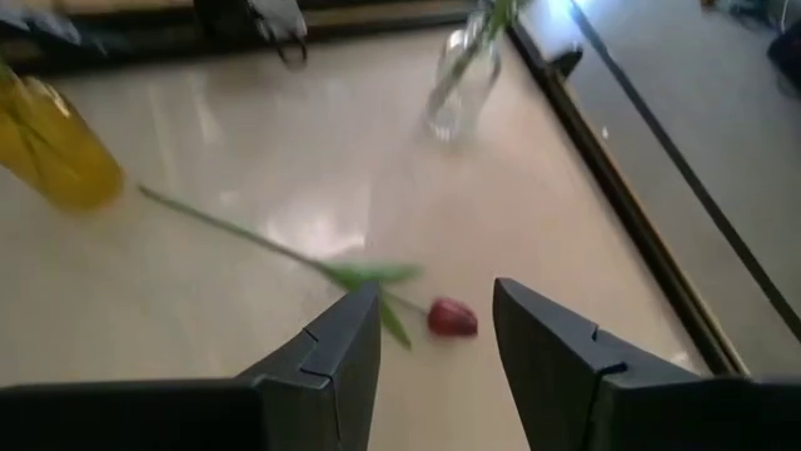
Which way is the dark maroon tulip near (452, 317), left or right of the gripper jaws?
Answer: Right
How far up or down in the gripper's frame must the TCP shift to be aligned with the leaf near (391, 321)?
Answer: Down by 6.2in
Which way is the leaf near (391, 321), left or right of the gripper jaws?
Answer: Left
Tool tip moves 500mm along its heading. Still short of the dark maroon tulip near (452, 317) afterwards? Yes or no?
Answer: No
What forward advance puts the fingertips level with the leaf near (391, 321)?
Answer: 8.8in
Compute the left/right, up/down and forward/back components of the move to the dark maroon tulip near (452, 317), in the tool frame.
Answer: Right by 1.1in, then down by 5.9in, then forward by 8.6in
